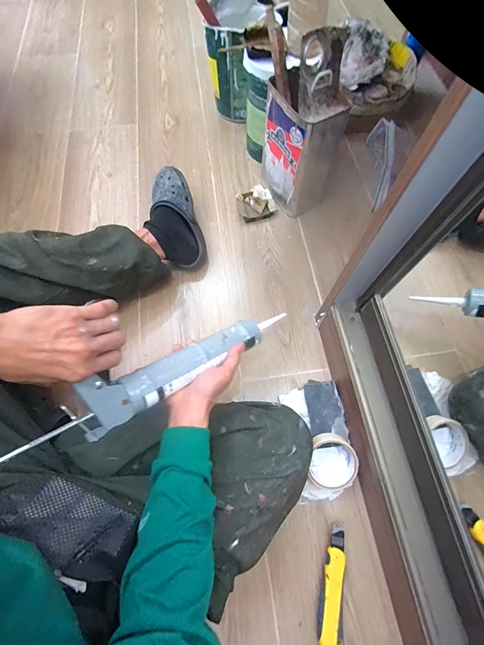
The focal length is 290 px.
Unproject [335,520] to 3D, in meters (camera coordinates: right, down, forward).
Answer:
(0.159, 0.338, 0.491)

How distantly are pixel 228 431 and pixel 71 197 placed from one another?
0.747m

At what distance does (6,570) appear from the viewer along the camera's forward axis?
0.878 feet

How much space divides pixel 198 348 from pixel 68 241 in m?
0.318

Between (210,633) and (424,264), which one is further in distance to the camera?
(424,264)

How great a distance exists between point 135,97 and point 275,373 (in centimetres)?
95.8

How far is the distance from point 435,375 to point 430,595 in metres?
0.350

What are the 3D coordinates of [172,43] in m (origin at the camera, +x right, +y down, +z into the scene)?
(-0.248, -0.995, 1.028)

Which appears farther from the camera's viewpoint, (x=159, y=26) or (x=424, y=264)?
(x=159, y=26)

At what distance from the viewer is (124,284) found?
582 millimetres

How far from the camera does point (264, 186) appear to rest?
2.503 ft

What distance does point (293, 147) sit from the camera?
582 millimetres

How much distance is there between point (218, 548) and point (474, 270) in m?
0.779

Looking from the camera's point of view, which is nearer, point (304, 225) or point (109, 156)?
point (304, 225)

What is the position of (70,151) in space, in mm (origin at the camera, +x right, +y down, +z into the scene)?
(-500, -498, 839)

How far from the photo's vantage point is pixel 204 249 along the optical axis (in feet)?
2.122

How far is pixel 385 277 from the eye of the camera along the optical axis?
1.371 feet

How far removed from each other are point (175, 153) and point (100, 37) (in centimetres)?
68.1

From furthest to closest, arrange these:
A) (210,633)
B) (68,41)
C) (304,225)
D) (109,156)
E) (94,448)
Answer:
(68,41)
(109,156)
(304,225)
(94,448)
(210,633)

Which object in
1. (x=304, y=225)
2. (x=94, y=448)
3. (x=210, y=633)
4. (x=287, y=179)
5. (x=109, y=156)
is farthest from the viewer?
(x=109, y=156)

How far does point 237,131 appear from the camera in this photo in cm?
85.2

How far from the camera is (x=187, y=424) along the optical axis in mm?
386

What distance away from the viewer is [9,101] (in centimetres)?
94.2
